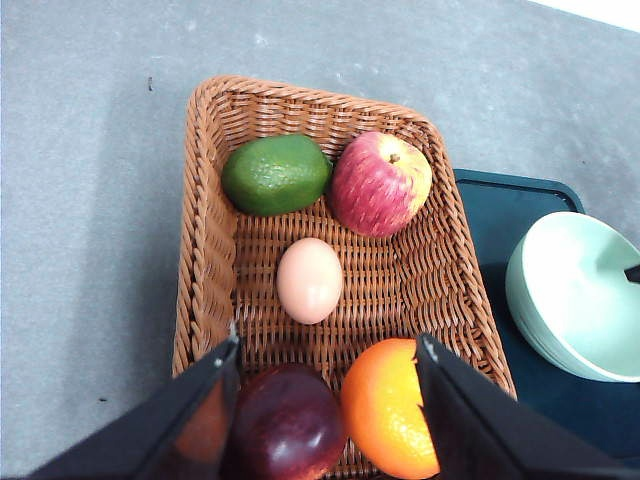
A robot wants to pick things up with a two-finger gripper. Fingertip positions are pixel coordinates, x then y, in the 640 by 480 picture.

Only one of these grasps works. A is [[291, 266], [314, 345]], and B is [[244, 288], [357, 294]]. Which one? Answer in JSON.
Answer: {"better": "B", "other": "finger_hits_object"}

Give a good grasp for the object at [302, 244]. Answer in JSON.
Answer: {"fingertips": [[258, 283], [345, 292]]}

